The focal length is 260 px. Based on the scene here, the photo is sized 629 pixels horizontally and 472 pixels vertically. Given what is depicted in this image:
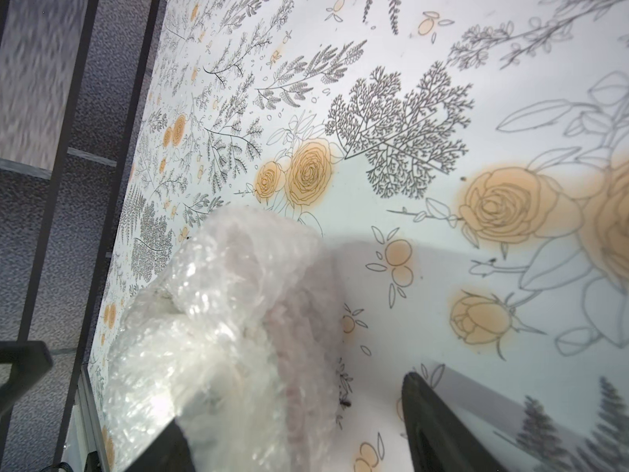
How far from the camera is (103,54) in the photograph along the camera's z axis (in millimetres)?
489

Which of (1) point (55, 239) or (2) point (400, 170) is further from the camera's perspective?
(1) point (55, 239)

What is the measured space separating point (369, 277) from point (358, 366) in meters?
0.039

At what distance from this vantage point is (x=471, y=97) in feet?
0.356

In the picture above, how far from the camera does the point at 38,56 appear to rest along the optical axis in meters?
0.430

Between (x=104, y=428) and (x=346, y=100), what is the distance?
50.2 centimetres

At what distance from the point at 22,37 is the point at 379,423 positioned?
0.686m

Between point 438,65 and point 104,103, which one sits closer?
point 438,65

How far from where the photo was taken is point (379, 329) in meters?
0.119

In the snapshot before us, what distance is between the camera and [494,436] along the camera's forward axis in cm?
8.7

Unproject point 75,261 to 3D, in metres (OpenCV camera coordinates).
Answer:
(-0.461, 0.046, 0.500)

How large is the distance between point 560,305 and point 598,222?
0.025 meters

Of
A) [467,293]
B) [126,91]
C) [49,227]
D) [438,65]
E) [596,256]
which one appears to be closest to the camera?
[596,256]

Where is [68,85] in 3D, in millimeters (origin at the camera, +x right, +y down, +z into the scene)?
(-435, -247, 461)

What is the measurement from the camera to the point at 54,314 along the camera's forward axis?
0.490m

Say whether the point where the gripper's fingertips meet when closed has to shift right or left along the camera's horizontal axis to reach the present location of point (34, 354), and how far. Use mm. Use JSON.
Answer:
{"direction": "left", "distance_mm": 148}

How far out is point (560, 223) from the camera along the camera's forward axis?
8.5cm

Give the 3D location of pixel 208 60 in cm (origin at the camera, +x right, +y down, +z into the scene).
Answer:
(-12.5, -19.1, 30.8)

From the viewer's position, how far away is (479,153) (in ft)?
0.340

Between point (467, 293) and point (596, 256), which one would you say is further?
point (467, 293)

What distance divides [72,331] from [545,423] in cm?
70.9

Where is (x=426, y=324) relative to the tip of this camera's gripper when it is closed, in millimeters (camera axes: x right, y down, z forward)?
(45, -18, 11)

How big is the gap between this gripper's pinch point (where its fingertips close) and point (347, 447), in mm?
48

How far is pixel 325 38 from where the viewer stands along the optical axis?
175 millimetres

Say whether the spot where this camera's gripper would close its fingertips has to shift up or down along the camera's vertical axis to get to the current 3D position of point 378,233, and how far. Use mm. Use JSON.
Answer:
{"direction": "up", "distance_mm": 52}

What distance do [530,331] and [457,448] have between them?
0.046 m

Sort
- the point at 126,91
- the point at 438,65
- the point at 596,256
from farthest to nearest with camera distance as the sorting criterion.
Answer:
the point at 126,91, the point at 438,65, the point at 596,256
